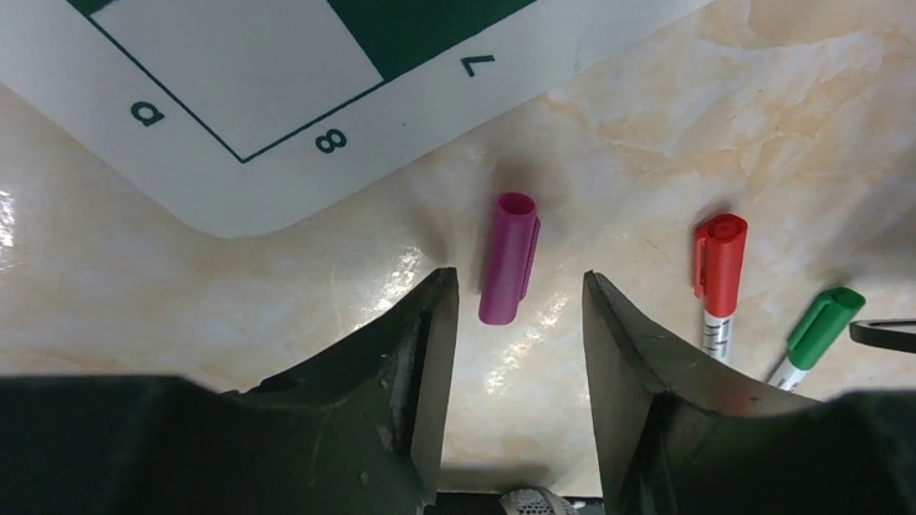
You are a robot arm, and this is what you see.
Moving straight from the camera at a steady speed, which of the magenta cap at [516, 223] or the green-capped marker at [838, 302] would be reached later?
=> The green-capped marker.
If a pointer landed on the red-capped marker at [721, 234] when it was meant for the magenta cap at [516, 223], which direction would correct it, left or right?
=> Left.
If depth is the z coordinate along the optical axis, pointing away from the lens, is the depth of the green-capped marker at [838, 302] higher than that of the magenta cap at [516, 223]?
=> Yes.
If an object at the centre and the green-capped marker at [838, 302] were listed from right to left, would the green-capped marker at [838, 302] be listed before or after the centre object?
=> Before.
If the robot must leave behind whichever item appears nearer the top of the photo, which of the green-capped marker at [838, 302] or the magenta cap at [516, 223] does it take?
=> The green-capped marker.
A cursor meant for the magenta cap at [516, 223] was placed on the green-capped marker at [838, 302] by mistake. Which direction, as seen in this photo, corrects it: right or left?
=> Left.
